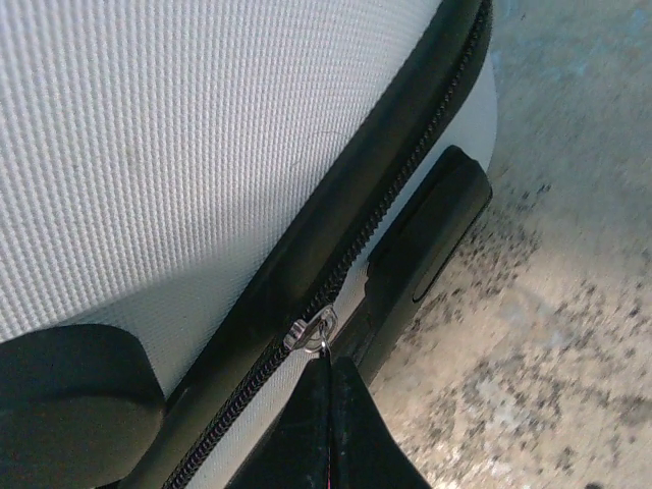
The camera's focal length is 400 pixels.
From the viewpoint of this photo, pixel [202, 125] is 6.2 centimeters away.
From pixel [502, 401] to pixel [438, 47] it is 14.1 centimeters.
Pixel [193, 380] lies at a distance from pixel [145, 209] of about 4.8 centimeters.
A string stretched from pixel [426, 96] to pixel [181, 275] would measure 6.6 centimeters.
Weighing pixel [502, 401] against pixel [438, 47] for camera distance, the nearer is pixel [438, 47].
Along the optical axis, pixel [426, 96] is offset behind pixel [145, 209] by 2.9 centimeters.
